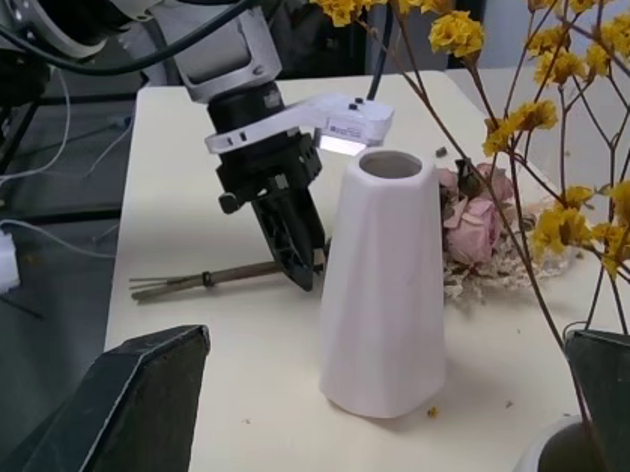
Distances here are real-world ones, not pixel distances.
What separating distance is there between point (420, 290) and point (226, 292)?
0.18 m

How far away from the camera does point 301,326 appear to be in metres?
0.40

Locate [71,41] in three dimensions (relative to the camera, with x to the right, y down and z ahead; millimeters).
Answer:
(-144, -115, 365)

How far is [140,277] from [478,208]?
0.25 m

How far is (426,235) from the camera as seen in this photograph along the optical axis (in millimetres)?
287

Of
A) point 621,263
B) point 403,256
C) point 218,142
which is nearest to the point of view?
point 621,263

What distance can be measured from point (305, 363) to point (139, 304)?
0.429ft

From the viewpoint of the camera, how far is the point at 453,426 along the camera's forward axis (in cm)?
33.0

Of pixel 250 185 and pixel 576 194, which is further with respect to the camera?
pixel 250 185

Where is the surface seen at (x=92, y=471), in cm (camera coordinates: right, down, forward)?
(-2.2, 2.4, 5.8)

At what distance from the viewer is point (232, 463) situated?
1.010ft

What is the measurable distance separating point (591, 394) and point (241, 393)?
280 millimetres

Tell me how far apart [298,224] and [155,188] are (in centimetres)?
21.0

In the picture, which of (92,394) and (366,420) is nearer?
(92,394)

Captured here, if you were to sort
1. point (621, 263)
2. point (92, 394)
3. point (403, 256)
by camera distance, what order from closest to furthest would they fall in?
point (92, 394) < point (621, 263) < point (403, 256)

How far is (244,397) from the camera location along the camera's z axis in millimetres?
345

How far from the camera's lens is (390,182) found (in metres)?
0.27

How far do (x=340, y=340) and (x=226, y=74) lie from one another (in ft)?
0.58

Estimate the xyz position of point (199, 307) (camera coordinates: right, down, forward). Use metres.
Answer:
(-0.080, 0.050, 0.415)

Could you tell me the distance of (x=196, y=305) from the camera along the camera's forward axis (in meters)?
0.42

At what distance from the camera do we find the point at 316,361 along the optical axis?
1.216 ft

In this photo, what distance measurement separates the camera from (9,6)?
354 millimetres

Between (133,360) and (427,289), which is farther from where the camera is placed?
(427,289)
